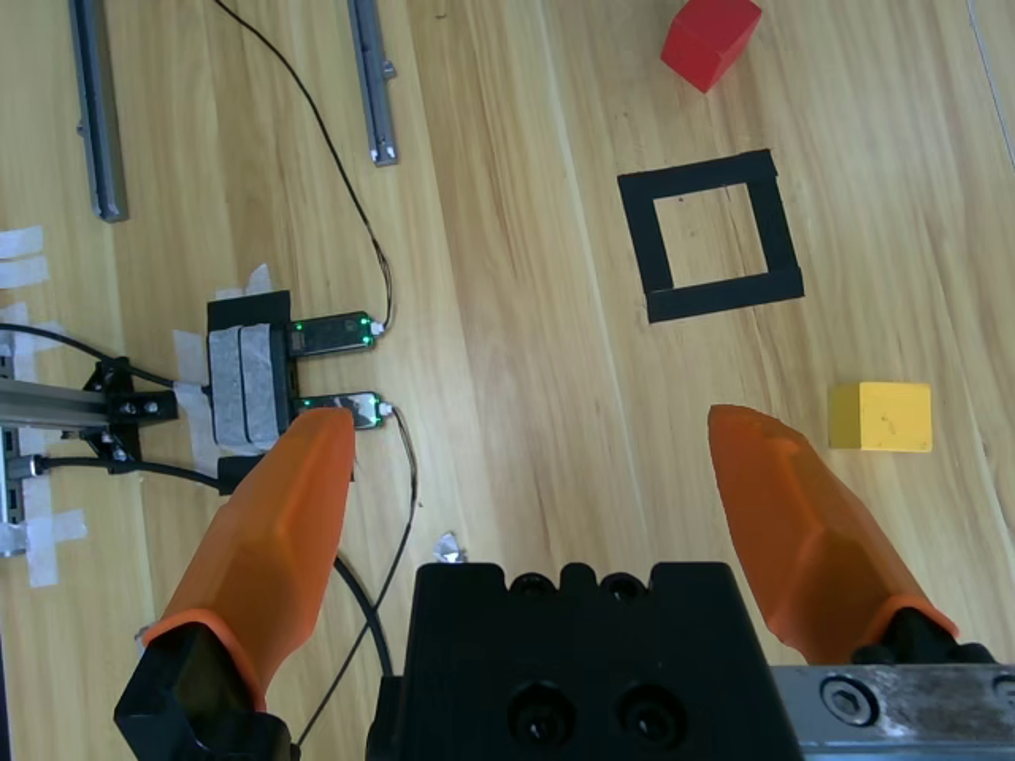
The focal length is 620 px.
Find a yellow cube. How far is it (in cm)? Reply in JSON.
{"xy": [882, 414], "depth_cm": 35.3}
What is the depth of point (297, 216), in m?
0.416
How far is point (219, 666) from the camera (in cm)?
8.3
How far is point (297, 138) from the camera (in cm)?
42.2
